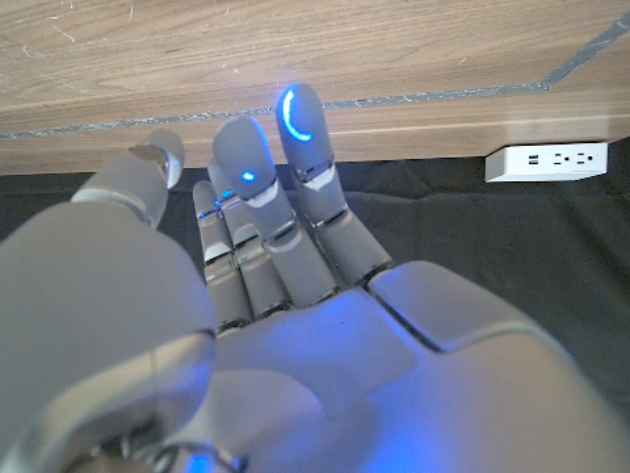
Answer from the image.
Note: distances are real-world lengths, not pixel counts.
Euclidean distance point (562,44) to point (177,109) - 38.7 centimetres
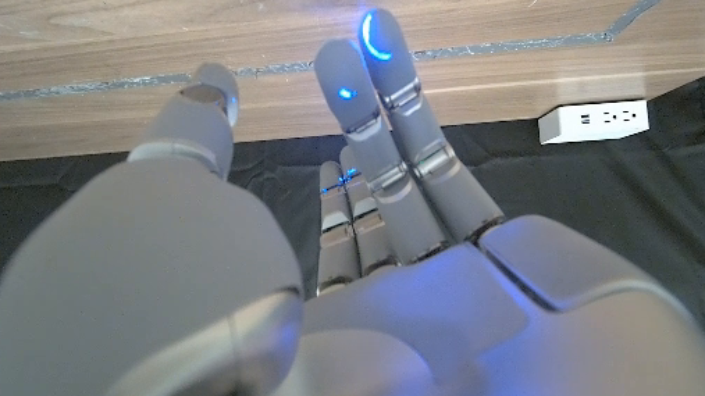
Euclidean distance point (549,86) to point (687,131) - 29.0 centimetres
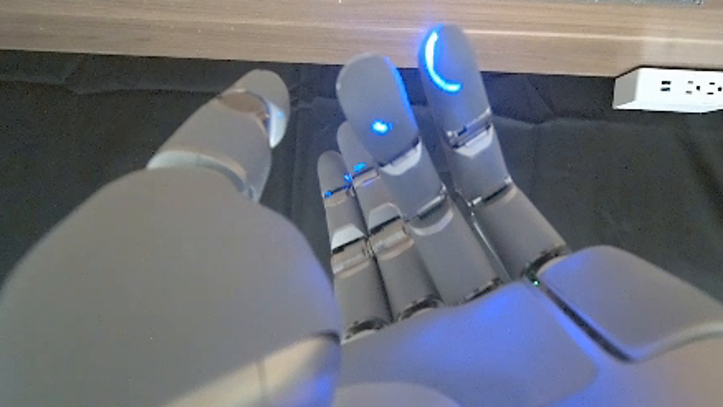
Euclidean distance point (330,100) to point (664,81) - 50.4 centimetres
